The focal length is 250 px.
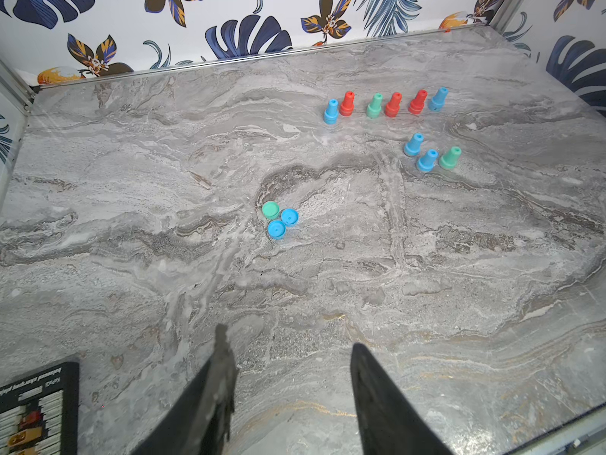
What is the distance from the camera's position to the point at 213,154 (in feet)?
1.414

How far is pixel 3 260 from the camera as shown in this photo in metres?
0.326

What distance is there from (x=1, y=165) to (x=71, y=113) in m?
0.137

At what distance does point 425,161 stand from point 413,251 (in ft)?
0.497

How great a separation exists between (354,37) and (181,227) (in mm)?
617

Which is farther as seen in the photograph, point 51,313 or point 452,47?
point 452,47

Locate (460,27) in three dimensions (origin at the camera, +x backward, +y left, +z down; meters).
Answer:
(-0.711, -0.444, -0.528)

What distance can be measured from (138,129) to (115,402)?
1.301 feet

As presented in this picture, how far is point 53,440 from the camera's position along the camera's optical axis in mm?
240

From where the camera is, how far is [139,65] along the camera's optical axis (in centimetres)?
53.5

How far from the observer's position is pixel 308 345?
12.19 inches

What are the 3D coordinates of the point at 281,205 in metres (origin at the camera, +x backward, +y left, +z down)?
(-0.394, 0.034, -0.033)

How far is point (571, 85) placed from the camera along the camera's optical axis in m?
0.635

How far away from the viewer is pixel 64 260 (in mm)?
331

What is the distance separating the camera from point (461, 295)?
35.1 centimetres

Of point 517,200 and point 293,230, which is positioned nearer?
point 293,230

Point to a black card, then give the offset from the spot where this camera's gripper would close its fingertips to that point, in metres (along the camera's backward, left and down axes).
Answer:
(32, 409), offset (-0.150, 0.262, 0.122)

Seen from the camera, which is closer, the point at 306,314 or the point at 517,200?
the point at 306,314
